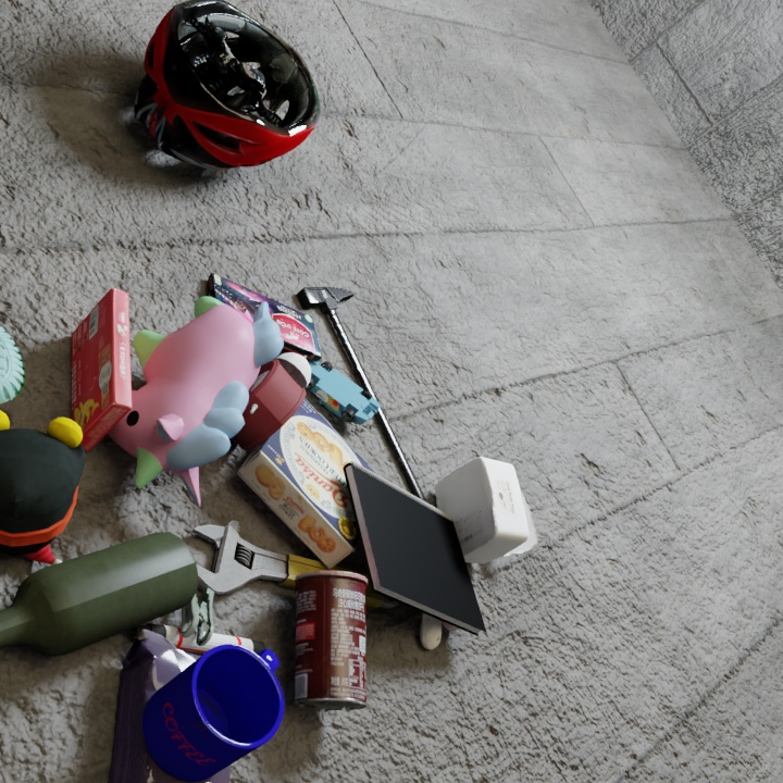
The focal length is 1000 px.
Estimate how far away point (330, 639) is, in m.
0.918
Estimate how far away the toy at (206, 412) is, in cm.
96.7
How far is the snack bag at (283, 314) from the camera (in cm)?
118.3
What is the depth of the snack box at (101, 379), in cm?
94.6
